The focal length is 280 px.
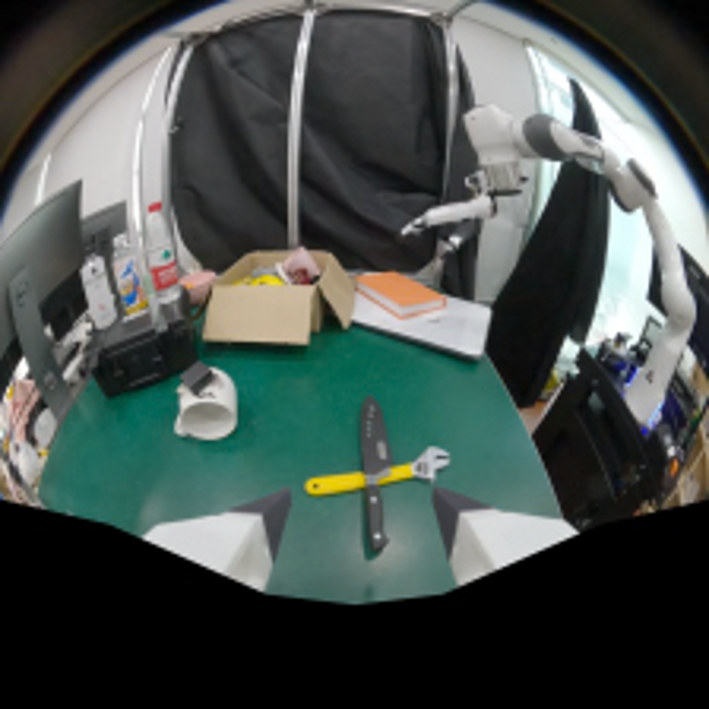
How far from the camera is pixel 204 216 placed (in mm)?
795

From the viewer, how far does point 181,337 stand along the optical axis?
451 mm

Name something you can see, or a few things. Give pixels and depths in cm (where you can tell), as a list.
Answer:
- orange book [403,295]: 71.2 cm
- green table [286,428]: 41.0 cm
- white mug [207,409]: 36.2 cm
- black case [140,356]: 41.5 cm
- monitor [39,276]
- yellow-handled wrench [400,473]: 34.4 cm

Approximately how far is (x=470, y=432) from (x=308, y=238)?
75.5 centimetres

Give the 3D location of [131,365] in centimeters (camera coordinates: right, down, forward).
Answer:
(-44.0, 1.8, 41.1)

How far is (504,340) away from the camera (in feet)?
4.13

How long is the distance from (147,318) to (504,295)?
4.607 ft

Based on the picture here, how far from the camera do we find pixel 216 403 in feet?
1.11

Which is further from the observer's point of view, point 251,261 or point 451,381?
point 251,261

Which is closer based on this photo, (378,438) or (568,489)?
(378,438)

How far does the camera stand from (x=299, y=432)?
1.337 ft

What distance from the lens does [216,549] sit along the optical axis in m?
0.06

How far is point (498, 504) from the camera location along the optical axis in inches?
11.90

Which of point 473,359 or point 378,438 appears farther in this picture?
point 473,359

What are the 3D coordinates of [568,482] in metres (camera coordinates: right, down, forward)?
(0.719, 0.426, 0.639)

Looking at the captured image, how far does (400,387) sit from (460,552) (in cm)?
42.0

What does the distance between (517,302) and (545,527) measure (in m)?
1.33

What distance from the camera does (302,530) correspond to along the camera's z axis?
0.923 ft
